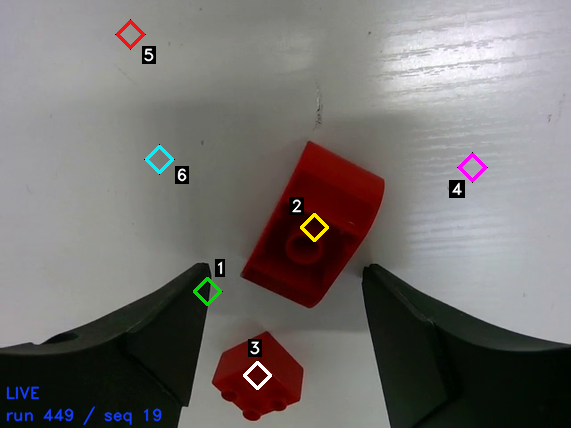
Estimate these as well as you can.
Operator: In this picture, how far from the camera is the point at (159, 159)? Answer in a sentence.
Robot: The distance between the lens and the point at (159, 159) is 5.5 inches.
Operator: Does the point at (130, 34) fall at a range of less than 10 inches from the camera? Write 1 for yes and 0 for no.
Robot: 1
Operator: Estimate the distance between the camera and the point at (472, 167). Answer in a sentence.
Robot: From where the picture was taken, the point at (472, 167) is about 5.0 inches away.
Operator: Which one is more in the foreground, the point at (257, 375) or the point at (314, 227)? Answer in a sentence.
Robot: Comparing the point at (257, 375) and the point at (314, 227), the smaller distance from the camera belongs to the point at (314, 227).
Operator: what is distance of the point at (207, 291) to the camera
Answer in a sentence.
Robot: The distance from the camera to the point at (207, 291) is 5.6 inches.
